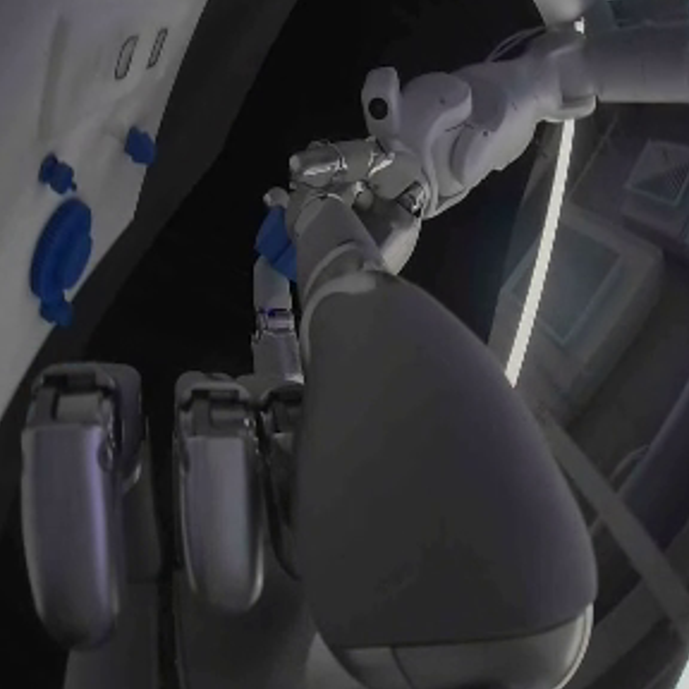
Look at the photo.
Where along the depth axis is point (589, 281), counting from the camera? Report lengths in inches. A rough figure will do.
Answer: 86in
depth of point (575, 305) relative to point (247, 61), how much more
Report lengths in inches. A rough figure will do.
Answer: 70in
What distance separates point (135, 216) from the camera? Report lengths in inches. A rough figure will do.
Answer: 13in
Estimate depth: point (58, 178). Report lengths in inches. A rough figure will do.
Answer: 5in
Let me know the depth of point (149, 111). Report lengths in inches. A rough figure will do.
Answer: 8in
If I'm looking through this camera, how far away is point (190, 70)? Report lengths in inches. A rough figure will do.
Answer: 10in
